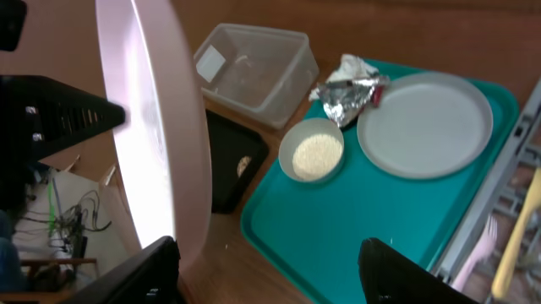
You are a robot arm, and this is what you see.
(1) Considering only the white fork at (485,245) and the foil wrapper at (347,95), is the white fork at (485,245) in the background or the foreground?
Solution: The foreground
(2) Would `dist(the foil wrapper at (347,95)) < dist(the white fork at (485,245))` evaluate to true, with dist measured from the camera?
Solution: No
(3) If the image is rotated 180 degrees, which side of the yellow utensil at (532,203) does the foil wrapper at (347,95) end up on: right or left?
Solution: Right
(4) Should the gripper head right in the camera's view if it wants to get sideways closer to the white fork at (485,245)?
Solution: Yes
(5) If the foil wrapper at (347,95) got shoved away from the white fork at (485,245), would it move to the right from the camera's view?
Solution: No
(6) Reading the photo as a north-up map, which of the foil wrapper at (347,95) or the white fork at (485,245) would you reach first when walking in from its southern edge?
Solution: The white fork
